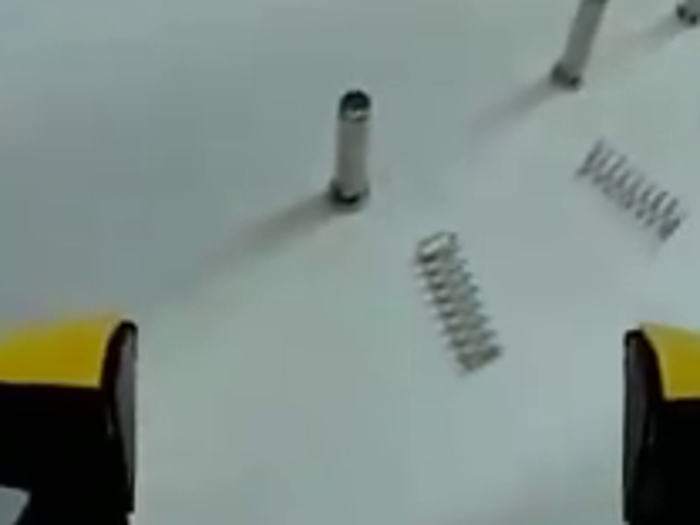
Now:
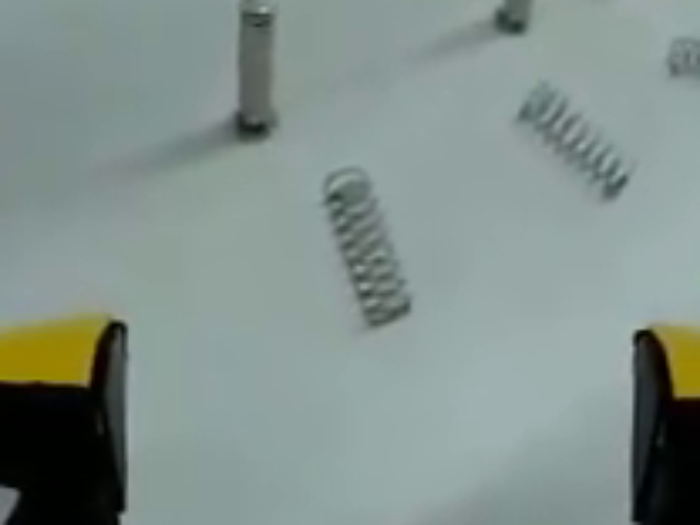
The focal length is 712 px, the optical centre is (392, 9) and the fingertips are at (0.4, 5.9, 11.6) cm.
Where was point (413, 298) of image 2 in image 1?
[500, 344]
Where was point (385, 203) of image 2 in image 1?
[469, 261]
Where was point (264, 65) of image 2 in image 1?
[360, 147]
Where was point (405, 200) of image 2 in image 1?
[487, 256]
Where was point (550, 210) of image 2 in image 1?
[612, 256]
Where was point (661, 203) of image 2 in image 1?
out of view
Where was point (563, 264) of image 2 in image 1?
[627, 304]
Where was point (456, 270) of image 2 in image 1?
[536, 317]
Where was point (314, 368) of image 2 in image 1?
[407, 412]
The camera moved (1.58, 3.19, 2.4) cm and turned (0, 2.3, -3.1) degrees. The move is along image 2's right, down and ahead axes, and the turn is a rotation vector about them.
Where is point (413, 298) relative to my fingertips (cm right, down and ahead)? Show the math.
Match in image 1: (500, 344)
Lens distortion: too large to triangulate
Estimated depth ≈ 21.4 cm
Right of the camera ≈ 0.7 cm
Down from the camera ≈ 9.2 cm
Offset = (right, down, depth) - fingertips = (0.7, 9.2, 21.4) - (0.4, 5.9, 11.6) = (0.3, 3.3, 9.8) cm
Between the fingers? no
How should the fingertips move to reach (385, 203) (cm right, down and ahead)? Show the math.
Match in image 1: (469, 261)
Lens distortion: too large to triangulate
Estimated depth ≈ 24.1 cm
Right of the camera ≈ -0.2 cm
Down from the camera ≈ 6.8 cm
Offset = (right, down, depth) - fingertips = (-0.2, 6.8, 24.1) - (0.4, 5.9, 11.6) = (-0.6, 0.9, 12.5) cm
Between the fingers? no
